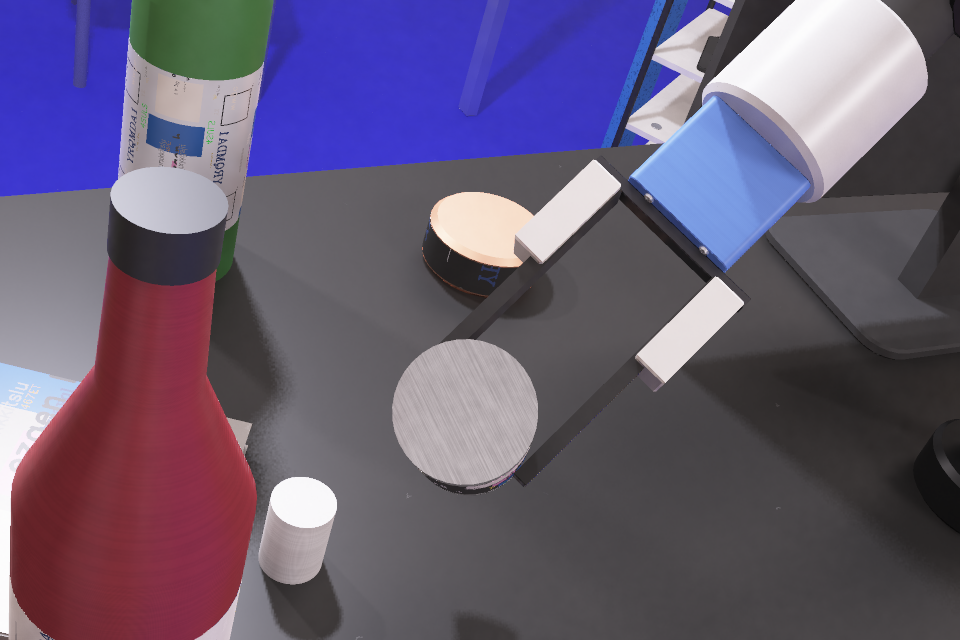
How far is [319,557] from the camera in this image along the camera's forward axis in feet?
1.948

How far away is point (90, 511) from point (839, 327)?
26.83 inches

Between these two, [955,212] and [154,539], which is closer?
[154,539]

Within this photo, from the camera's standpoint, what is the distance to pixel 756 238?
1.732 feet

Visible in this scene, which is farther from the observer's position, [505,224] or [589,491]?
[505,224]

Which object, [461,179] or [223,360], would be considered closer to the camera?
[223,360]

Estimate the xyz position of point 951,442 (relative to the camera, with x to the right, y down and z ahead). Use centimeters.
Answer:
(30.5, 7.9, 76.9)

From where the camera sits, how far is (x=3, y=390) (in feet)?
2.038

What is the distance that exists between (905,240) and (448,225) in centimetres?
43.6

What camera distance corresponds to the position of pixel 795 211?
40.42 inches

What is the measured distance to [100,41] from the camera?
2749 mm

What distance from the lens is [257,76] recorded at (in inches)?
26.80

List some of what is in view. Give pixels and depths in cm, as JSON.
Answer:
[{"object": "cylinder", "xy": [297, 530], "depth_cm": 57.0}, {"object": "bottle", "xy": [139, 446], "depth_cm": 34.1}]

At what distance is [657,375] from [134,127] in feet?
1.150

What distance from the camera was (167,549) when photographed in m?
0.354

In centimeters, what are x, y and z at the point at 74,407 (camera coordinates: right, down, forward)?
(-11.9, 2.6, 34.8)

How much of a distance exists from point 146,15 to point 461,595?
35.2 cm

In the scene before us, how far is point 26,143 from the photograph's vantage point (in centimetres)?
237.7
